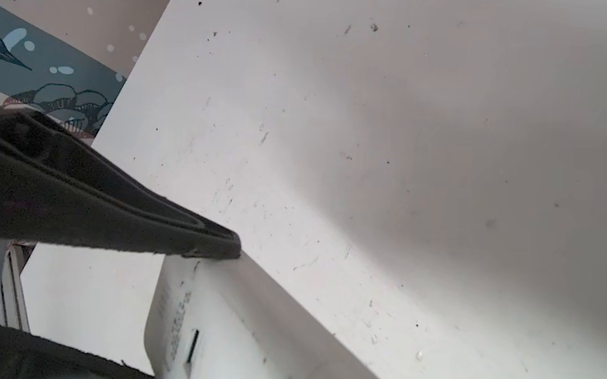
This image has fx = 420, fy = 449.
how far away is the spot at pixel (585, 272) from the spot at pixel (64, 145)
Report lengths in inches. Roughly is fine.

8

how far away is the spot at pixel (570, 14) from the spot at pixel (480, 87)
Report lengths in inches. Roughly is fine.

2

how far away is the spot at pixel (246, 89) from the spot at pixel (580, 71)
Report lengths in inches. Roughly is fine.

10

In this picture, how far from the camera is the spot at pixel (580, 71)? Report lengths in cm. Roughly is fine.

19

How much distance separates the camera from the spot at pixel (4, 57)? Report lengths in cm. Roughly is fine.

54

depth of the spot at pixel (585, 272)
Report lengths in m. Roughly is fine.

0.16

